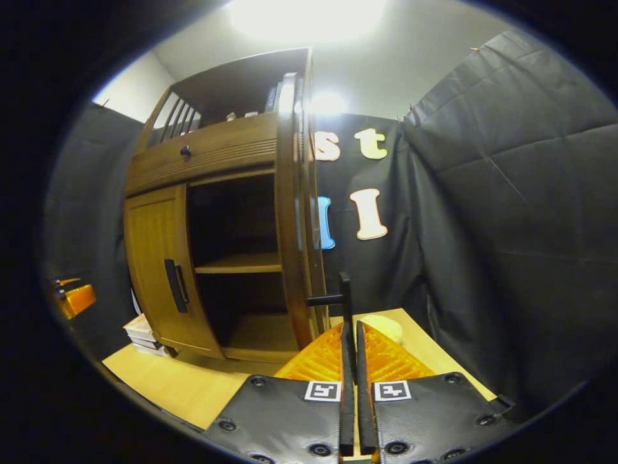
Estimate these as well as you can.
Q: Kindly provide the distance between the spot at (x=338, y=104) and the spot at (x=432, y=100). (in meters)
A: Approx. 0.770 m
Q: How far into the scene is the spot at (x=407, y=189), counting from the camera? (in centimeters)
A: Approx. 116.3 cm
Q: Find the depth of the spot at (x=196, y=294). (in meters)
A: Approx. 0.424 m
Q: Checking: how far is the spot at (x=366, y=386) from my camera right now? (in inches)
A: Approx. 2.3 in
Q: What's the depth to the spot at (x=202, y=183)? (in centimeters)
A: Approx. 42.1 cm
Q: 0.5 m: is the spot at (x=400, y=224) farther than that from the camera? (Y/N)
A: Y
